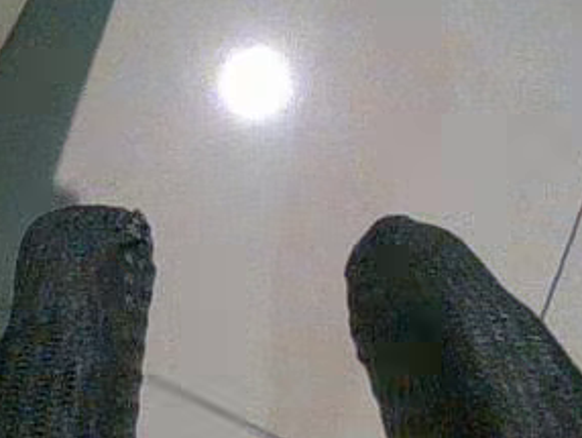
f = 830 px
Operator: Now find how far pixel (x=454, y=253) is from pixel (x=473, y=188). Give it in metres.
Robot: Approximately 0.67 metres.
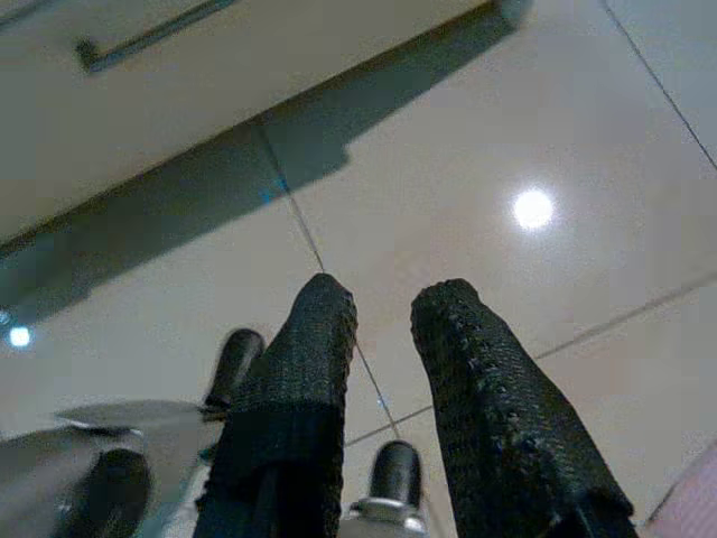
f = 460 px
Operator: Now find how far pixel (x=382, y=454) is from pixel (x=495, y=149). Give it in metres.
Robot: Approximately 0.49 metres.
